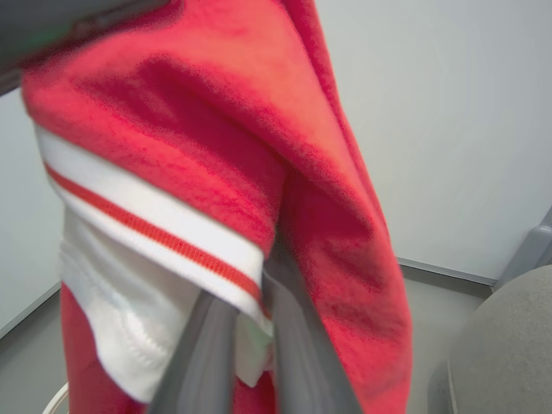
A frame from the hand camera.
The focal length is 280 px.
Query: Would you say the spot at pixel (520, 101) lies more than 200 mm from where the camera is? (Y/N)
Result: Y
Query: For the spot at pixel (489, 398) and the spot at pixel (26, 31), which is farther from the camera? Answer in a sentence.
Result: The spot at pixel (489, 398) is deeper.
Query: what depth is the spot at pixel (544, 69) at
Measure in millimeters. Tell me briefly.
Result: Roughly 459 mm from the viewpoint.
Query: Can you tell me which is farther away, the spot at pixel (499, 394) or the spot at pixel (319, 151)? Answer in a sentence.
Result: The more distant is the spot at pixel (499, 394).
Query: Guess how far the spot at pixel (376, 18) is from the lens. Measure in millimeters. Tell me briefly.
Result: Roughly 479 mm.
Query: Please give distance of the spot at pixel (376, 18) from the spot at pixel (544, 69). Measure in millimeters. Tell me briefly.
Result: Just about 269 mm.
